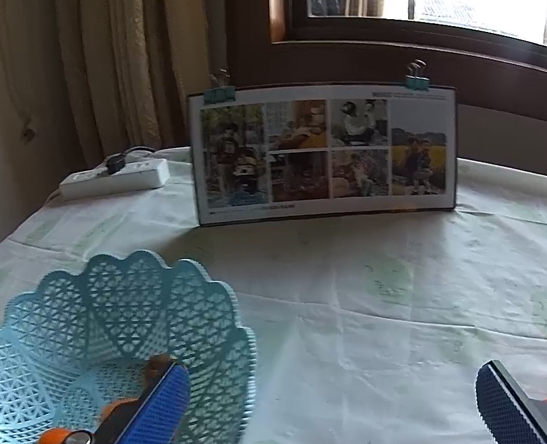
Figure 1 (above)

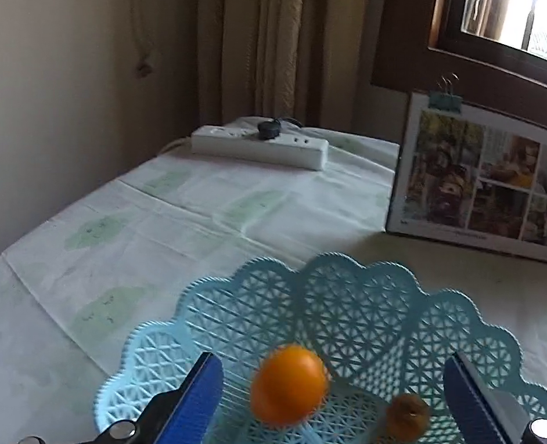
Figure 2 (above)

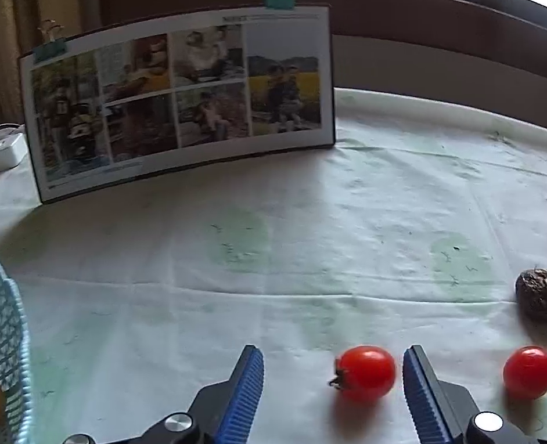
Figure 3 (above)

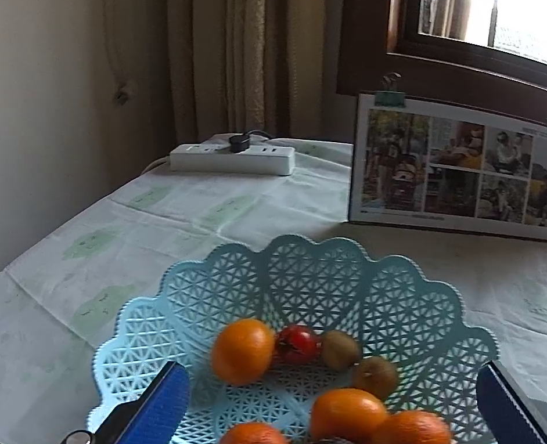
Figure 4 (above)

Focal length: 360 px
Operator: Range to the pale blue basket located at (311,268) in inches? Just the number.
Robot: 9.9
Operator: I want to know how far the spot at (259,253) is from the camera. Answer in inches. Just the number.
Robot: 9.9
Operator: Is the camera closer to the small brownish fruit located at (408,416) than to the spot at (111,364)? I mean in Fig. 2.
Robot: Yes.
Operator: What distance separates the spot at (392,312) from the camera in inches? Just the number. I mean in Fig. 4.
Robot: 8.8
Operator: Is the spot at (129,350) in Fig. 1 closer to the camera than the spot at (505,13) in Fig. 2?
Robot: Yes.
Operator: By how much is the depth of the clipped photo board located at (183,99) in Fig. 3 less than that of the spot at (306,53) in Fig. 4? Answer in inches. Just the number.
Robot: 16.9
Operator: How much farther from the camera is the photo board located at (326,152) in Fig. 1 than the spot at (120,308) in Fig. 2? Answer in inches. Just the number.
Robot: 4.8
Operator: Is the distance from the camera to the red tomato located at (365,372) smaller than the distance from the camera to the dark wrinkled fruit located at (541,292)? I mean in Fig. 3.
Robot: Yes.
